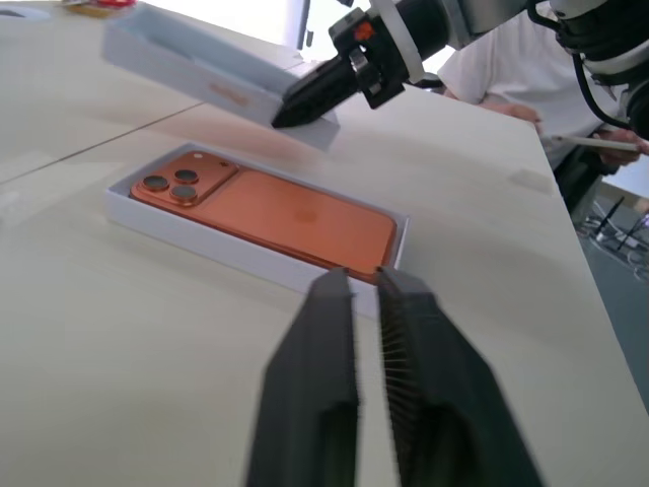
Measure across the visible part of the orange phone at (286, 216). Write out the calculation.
Real size ≈ 15.8 cm
Endpoints: (155, 172), (389, 252)
Size in pixels = sqrt((389 - 155)^2 + (252 - 172)^2) = 247 px
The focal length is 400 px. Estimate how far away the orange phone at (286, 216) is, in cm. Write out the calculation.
Depth = focal length * real size / size in pixels = 400 * 15.8 / 247 = 25.6 cm
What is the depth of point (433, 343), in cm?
6.8
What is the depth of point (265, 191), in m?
0.270
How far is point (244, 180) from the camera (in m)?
0.276
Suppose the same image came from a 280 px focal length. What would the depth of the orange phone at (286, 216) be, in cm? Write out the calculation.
Depth = focal length * real size / size in pixels = 280 * 15.8 / 247 = 17.9 cm
